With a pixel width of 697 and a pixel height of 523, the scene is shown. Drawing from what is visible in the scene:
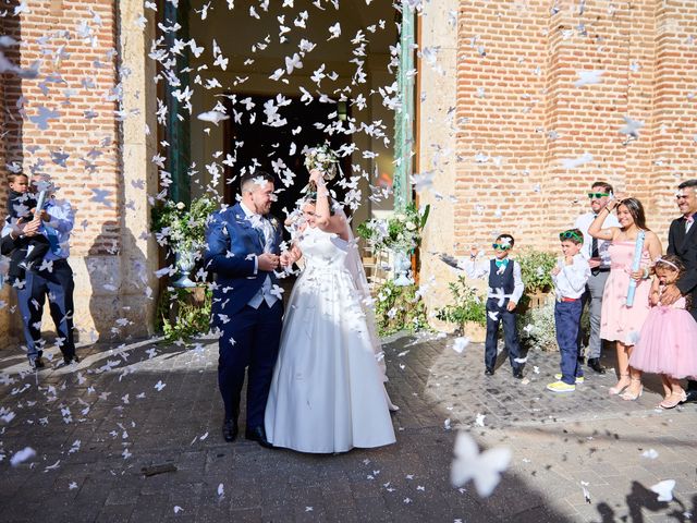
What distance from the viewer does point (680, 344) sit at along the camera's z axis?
16.0ft

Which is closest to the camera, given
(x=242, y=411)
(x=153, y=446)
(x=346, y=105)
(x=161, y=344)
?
(x=153, y=446)

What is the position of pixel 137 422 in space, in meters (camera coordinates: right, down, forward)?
(-1.81, 1.38, 4.57)

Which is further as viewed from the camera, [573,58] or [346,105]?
[346,105]

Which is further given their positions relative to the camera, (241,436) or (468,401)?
(468,401)

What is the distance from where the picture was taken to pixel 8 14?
686 centimetres

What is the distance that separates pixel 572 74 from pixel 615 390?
15.6 feet

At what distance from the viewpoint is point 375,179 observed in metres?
12.1

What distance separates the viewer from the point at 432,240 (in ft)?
26.6

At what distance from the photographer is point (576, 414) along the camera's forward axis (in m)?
4.82

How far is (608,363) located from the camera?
21.9 ft

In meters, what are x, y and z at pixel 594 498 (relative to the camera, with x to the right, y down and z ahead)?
(1.53, 1.48, 3.32)

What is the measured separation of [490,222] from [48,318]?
6347mm

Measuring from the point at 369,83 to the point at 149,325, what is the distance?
7474 mm

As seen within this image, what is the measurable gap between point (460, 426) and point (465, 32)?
584 centimetres

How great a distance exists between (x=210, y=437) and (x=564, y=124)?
6578 millimetres

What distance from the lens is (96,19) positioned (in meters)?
6.89

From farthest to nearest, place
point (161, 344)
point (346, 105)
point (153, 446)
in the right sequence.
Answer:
point (346, 105) > point (161, 344) > point (153, 446)

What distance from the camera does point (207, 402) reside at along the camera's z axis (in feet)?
16.5

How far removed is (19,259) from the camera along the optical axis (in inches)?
236

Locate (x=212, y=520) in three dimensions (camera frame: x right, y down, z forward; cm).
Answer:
(-78, 149, 307)

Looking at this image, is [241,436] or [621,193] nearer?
[241,436]

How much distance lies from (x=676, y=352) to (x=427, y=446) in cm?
259
